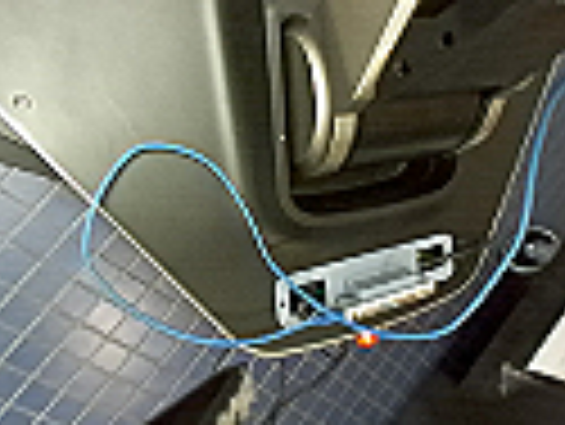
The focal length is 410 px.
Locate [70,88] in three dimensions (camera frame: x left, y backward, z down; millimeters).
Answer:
(151, -297, -89)

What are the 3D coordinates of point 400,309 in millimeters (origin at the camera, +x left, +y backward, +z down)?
(-130, -442, 108)

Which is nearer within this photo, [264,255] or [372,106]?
[372,106]

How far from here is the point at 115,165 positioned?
312 millimetres

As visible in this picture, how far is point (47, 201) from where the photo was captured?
1.939ft

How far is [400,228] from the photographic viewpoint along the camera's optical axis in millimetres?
428

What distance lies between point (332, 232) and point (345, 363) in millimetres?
601

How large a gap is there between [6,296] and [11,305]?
15 millimetres

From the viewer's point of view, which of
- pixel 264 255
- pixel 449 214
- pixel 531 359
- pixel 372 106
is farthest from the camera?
pixel 531 359

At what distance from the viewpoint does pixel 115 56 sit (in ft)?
1.006

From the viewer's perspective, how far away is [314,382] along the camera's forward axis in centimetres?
87.2

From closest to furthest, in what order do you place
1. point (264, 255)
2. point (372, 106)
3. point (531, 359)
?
point (372, 106)
point (264, 255)
point (531, 359)

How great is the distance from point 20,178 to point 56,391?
1.120 ft

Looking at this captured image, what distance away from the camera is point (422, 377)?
40.06 inches

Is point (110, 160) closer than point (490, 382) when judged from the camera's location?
Yes

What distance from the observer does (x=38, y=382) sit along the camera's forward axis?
636mm

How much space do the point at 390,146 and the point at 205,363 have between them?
1.953 ft

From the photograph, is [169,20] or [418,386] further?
[418,386]

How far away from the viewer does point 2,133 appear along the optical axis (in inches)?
11.74

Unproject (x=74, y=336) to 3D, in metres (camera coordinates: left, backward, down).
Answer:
(0.327, -0.644, 0.197)

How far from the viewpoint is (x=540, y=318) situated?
2.762 ft

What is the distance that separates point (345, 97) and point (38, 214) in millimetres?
509

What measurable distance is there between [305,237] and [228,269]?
0.255ft
